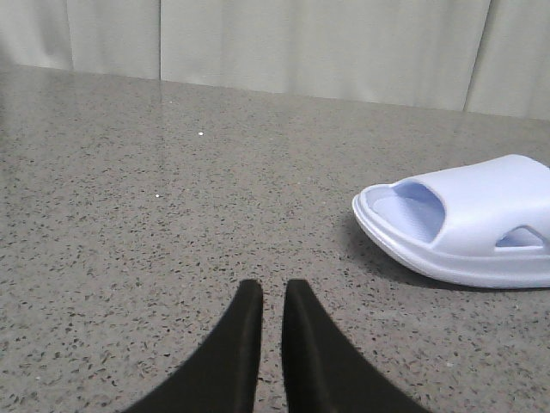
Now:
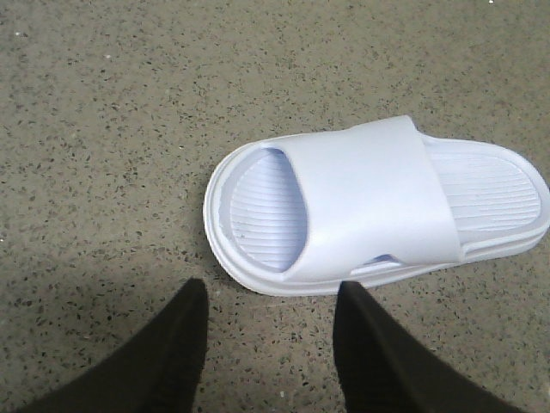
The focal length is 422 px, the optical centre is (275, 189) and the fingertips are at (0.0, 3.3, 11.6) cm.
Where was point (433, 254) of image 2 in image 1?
out of view
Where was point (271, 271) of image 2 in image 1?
[420, 240]
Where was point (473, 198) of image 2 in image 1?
out of view
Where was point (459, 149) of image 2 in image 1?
out of view
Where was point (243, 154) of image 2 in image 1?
[379, 186]
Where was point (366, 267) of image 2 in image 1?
[508, 246]
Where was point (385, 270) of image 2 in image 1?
[529, 254]
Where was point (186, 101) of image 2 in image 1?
[323, 182]
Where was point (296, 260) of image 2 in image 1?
[438, 232]
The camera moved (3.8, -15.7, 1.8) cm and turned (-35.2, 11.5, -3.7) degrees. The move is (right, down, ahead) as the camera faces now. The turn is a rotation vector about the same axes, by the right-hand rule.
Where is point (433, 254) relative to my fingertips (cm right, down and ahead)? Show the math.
Same point in image 1: out of view, so can't triangulate
Estimated depth: about 22.7 cm
Right of the camera = (x - centre x) * depth / focal length = (433 - 275) * 22.7 / 422 = 8.5 cm
Down from the camera = (y - centre y) * depth / focal length = (254 - 189) * 22.7 / 422 = 3.5 cm
From the fingertips = (right, down, depth) - fingertips = (8.5, 3.5, 22.7) - (0.0, 3.3, 11.6) = (8.5, 0.2, 11.1) cm
Is that point where the fingertips would close? no
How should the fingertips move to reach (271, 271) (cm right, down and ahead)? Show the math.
Same point in image 1: (420, 240)
Lens distortion: small
Without the rotation = (420, 240) rotated by (35.2, -11.5, 3.7) degrees = (344, -27)
Shift in y = -27 - 271 = -298 px
Pixels from centre = -27 - 189 = -216 px
Depth = (focal length * move down - pixels from centre * move ahead) / shift = (422 * (-15.7) - (-216) * 1.8) / (-298) = (-6625.4 - (-388.8)) / (-298) = -6236.6 / (-298) = 20.9 cm
Right of the camera = (x - centre x) * depth / focal length = (271 - 275) * 20.9 / 422 = -0.2 cm
Down from the camera = (y - centre y) * depth / focal length = (271 - 189) * 20.9 / 422 = 4.1 cm
From the fingertips = (right, down, depth) - fingertips = (-0.2, 4.1, 20.9) - (0.0, 3.3, 11.6) = (-0.2, 0.8, 9.3) cm
Is that point where the fingertips would close? no
